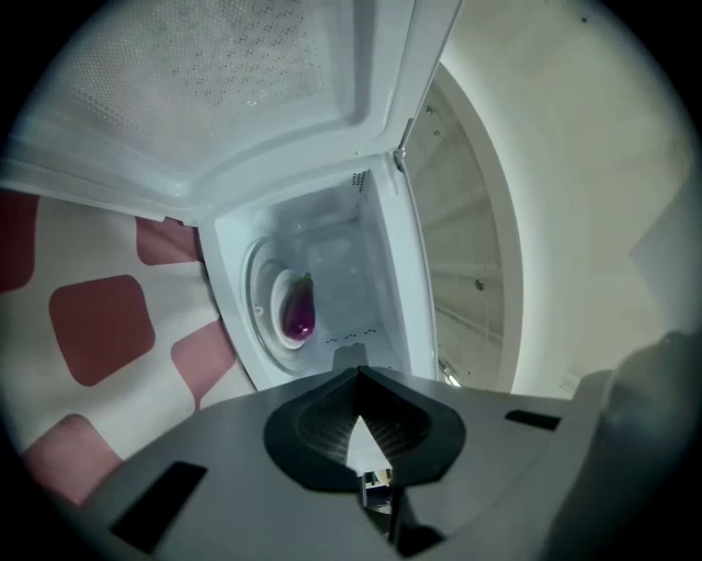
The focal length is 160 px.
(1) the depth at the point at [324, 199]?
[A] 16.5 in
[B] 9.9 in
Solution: B
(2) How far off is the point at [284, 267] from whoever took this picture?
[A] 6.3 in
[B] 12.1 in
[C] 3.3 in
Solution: B
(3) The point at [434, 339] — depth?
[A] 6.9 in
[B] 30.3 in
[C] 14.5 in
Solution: A
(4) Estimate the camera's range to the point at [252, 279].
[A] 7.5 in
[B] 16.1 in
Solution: A
